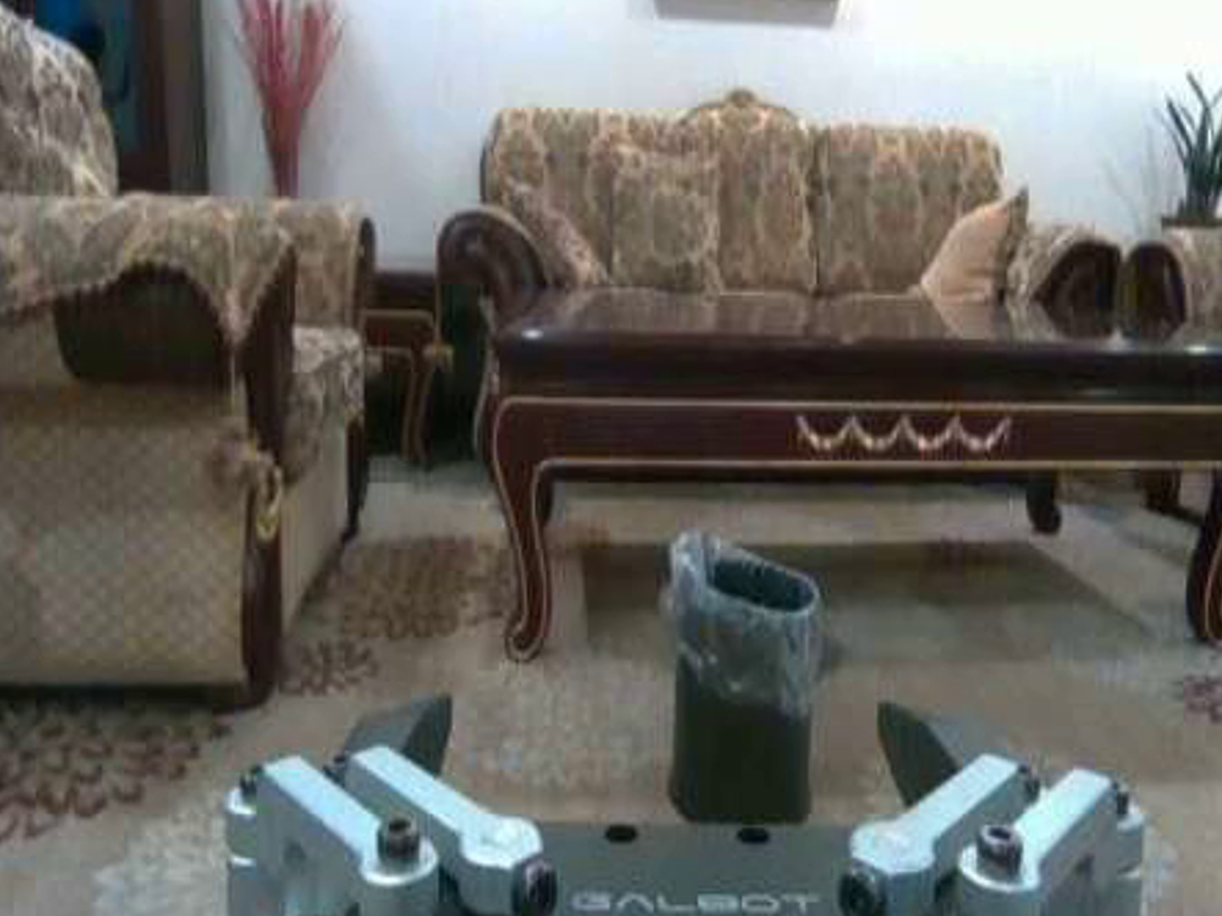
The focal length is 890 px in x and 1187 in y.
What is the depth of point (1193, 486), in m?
2.565
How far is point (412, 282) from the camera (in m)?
2.853
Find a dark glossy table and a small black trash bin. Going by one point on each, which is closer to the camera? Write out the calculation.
Dark glossy table: pixel (886, 379), depth ≈ 178.5 cm
Small black trash bin: pixel (743, 680), depth ≈ 127.4 cm
Depths: 127.4 < 178.5
Answer: small black trash bin
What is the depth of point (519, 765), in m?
1.466
